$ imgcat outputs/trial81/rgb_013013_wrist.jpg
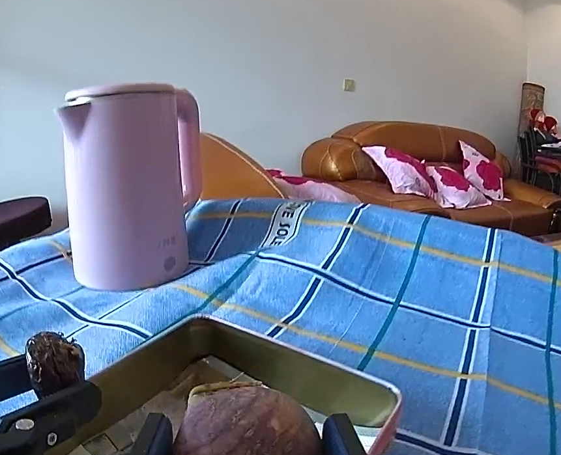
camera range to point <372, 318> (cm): 34.6
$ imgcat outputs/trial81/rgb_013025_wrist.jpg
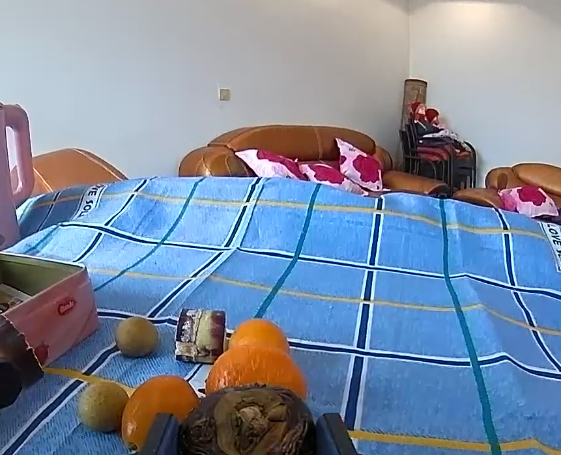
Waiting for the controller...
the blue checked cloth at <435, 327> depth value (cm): 27.9
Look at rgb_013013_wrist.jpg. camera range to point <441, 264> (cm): 39.2
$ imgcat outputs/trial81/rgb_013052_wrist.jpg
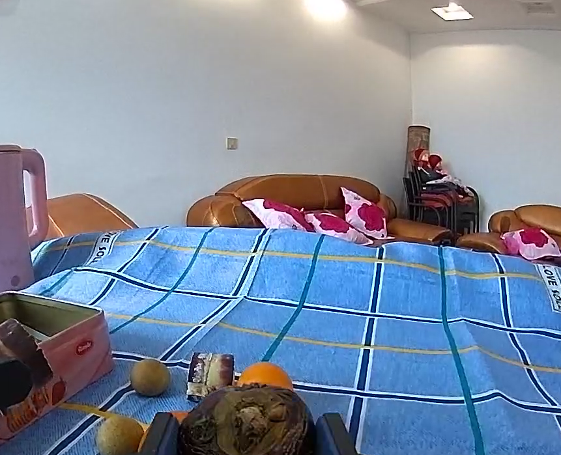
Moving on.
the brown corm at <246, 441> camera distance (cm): 9.8
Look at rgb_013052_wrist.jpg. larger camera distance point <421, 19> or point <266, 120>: point <421, 19>
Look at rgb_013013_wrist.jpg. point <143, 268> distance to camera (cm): 40.1
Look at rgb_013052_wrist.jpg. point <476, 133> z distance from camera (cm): 398.7
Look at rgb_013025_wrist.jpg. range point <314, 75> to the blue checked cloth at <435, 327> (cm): 346.2
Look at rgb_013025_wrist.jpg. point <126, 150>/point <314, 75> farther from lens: point <314, 75>
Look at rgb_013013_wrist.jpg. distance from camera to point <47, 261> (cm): 43.3
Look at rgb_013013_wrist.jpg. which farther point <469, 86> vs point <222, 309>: point <469, 86>
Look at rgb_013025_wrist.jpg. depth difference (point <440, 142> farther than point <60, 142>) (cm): 158.9
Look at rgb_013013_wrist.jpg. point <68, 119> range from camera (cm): 35.2
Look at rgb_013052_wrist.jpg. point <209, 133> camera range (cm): 284.8
